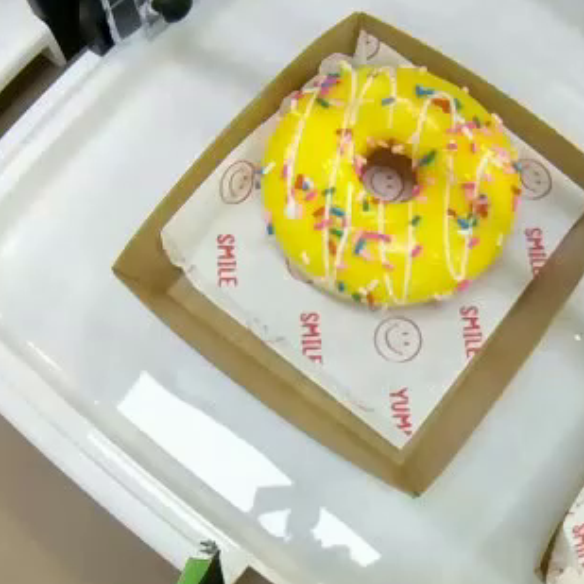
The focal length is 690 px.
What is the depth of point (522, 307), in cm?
25.3
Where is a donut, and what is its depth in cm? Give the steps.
Pixel: (388, 172)
Edge pixels: (263, 178), (517, 193)
Size in the image = sqrt((517 - 263)^2 + (193 - 178)^2) = 254 px
True size: about 9.0 cm
Depth = focal length * true size / size in the image = 690 * 9.0 / 254 = 24.4 cm
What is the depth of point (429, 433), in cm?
24.2
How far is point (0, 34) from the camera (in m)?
0.246
